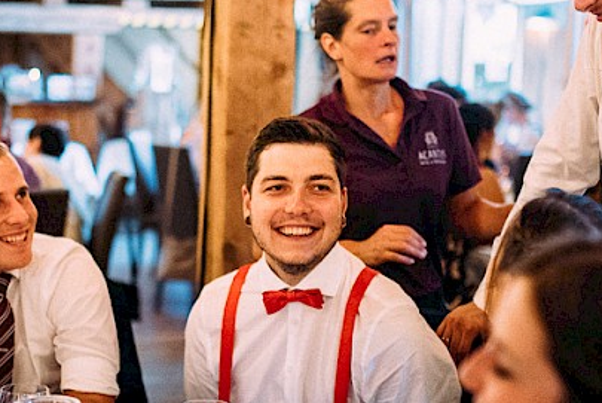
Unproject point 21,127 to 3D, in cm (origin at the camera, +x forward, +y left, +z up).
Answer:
(960, 208, 55)

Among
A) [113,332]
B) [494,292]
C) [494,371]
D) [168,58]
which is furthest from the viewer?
[168,58]

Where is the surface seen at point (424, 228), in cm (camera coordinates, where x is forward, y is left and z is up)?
(373, -35, -8)

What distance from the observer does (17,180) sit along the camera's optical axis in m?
2.95

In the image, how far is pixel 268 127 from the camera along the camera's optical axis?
9.56 feet

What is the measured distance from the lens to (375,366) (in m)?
2.62

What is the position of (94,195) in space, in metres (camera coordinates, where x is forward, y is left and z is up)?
(8.46, 1.36, 0.04)

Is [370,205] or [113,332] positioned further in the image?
[370,205]

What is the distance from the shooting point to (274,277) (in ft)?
9.14

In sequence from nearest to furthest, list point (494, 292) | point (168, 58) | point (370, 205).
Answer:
point (494, 292), point (370, 205), point (168, 58)

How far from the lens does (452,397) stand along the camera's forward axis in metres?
2.62

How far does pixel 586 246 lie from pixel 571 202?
0.89 metres

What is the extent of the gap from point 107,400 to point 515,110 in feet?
20.2

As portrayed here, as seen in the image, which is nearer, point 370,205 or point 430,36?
point 370,205

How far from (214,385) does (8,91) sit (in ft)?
27.1

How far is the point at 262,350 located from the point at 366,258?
0.68 m

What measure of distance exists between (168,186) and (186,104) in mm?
5023

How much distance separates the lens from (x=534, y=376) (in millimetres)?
1222

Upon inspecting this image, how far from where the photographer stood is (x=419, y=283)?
3638 millimetres

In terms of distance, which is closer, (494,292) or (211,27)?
(494,292)

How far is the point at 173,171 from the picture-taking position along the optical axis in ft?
28.3

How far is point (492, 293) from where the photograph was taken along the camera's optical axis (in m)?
2.40

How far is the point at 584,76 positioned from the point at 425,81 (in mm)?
8292
